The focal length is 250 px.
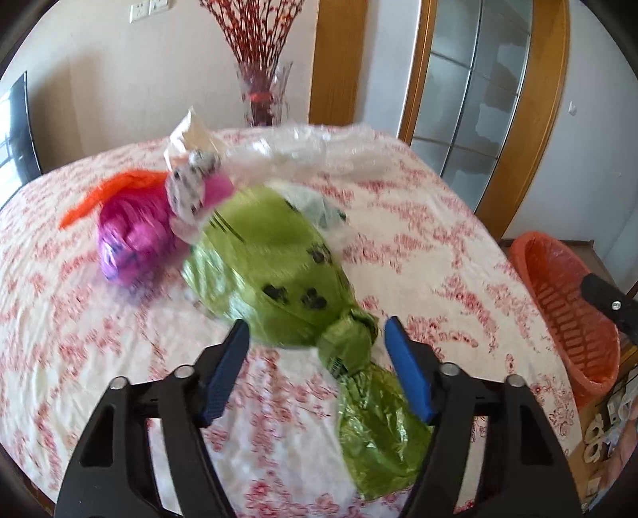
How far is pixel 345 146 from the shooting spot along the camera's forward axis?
26.8 cm

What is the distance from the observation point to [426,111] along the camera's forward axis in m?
1.046

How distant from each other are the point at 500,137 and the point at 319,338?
1800 mm

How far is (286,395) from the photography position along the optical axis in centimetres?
11.5

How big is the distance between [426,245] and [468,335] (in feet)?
0.311

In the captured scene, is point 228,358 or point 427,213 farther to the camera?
point 427,213

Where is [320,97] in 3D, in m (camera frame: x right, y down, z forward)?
(0.009, -0.561, 0.721)

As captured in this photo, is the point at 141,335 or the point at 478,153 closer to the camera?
the point at 141,335

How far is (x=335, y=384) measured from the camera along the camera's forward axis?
0.121 metres

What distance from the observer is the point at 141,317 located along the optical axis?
0.133 meters

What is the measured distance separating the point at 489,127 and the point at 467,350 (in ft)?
5.346

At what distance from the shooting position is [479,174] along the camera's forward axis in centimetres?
136.3

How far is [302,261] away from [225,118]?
0.851 meters

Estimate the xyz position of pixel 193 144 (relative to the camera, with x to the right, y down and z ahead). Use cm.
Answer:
(-14.4, -13.3, 23.5)

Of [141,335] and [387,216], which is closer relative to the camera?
[141,335]

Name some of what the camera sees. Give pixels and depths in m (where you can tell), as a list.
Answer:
- orange scrap (108,191)
- floral tablecloth (419,247): 0.209 m
- magenta bag (132,227): 0.136 m
- orange bin (566,307)
- knotted green bag (275,275): 0.129 m

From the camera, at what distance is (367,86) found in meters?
0.714

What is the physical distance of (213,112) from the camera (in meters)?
0.711
